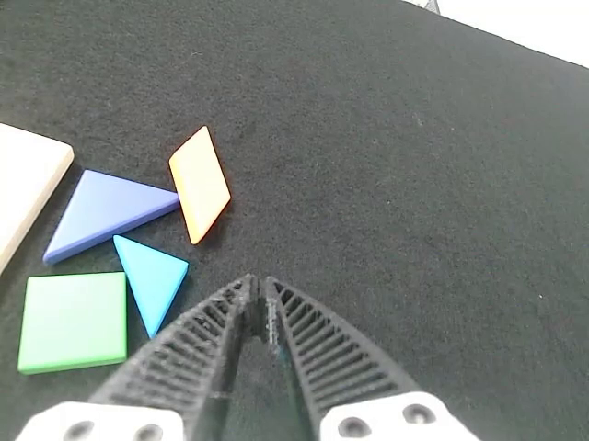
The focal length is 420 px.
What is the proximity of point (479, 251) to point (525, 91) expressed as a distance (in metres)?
0.181

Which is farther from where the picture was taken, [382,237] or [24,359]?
[382,237]

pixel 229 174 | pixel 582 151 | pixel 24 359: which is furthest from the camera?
pixel 582 151

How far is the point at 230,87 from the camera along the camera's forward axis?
252 millimetres

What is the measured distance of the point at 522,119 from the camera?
12.86 inches

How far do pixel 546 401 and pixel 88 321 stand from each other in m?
0.219

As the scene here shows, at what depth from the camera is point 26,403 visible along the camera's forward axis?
0.152 meters

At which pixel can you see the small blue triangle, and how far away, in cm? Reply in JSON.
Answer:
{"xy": [152, 276], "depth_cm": 17.8}

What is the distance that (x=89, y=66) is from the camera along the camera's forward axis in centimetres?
22.9

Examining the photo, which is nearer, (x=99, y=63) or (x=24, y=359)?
(x=24, y=359)

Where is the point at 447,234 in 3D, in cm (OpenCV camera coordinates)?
(9.3, 1.2, 24.5)

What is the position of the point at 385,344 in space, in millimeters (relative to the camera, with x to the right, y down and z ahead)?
(46, 63, 201)

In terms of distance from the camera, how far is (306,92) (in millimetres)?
269

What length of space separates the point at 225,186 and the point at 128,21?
0.131 meters

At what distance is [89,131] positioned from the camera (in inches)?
8.26

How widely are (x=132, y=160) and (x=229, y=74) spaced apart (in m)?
0.087

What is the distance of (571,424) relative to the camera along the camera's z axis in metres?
0.208

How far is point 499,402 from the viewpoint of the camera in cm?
20.2
